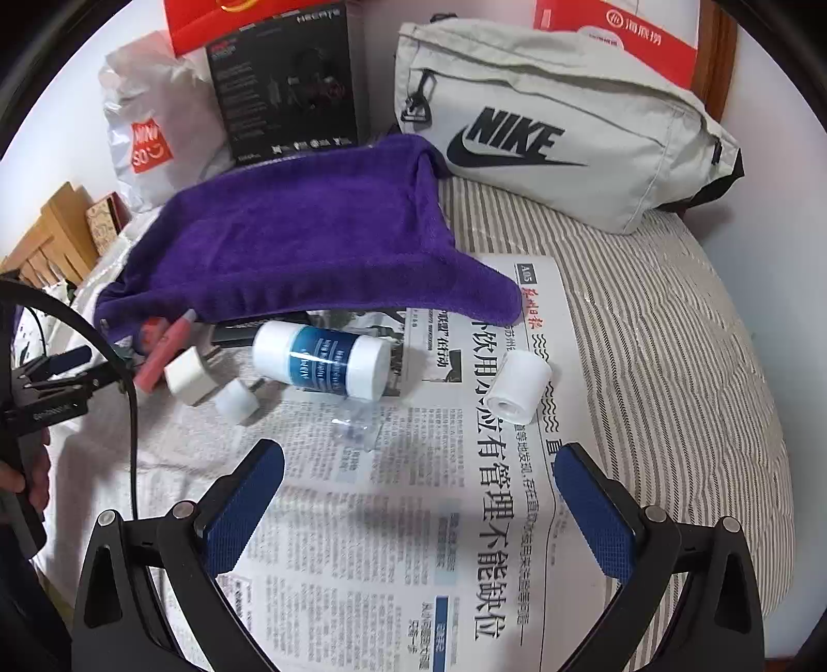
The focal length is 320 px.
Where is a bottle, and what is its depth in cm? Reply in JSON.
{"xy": [325, 360], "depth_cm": 15.9}
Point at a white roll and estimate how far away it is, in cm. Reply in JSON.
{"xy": [521, 381], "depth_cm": 15.6}
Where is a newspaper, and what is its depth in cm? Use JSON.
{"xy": [438, 549], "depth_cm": 13.3}
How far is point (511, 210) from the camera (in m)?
0.29
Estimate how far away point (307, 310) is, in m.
0.21
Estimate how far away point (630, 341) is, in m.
0.20
